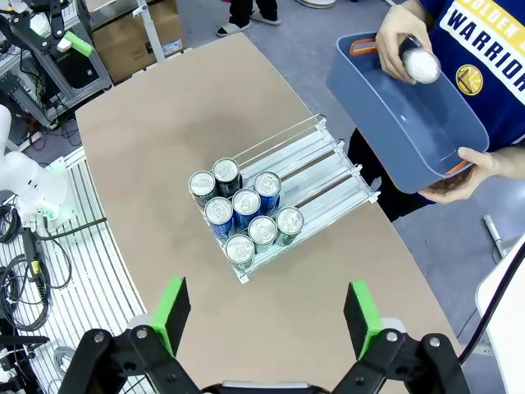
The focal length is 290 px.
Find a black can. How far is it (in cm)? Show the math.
Pixel: (225, 170)
Endpoints: (218, 181), (239, 172)
Size in pixels = sqrt((239 - 218)**2 + (181 - 172)**2) = 23 px
Physical size ~ 4.4 cm
Distance from the camera = focal length * physical size / size in pixels = 290 * 4.4 / 23 = 55.5 cm
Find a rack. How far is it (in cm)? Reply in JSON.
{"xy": [321, 184], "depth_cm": 69.3}
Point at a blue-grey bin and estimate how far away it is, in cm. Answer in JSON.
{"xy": [414, 126], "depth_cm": 50.0}
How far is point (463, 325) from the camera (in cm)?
146.4
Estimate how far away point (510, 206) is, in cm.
169.7
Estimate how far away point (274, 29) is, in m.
2.014
